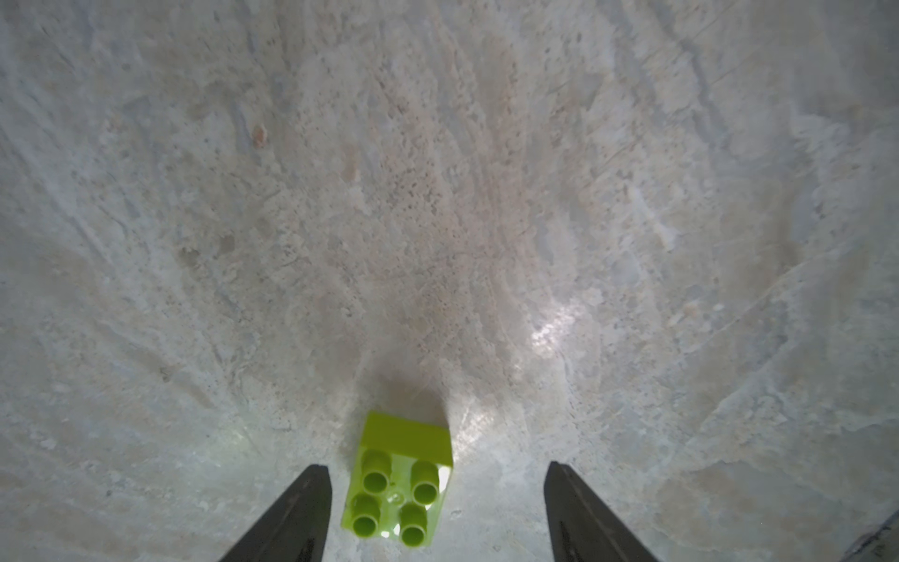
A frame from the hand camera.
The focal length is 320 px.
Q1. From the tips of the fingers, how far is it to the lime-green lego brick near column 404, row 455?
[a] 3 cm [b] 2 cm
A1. [b]

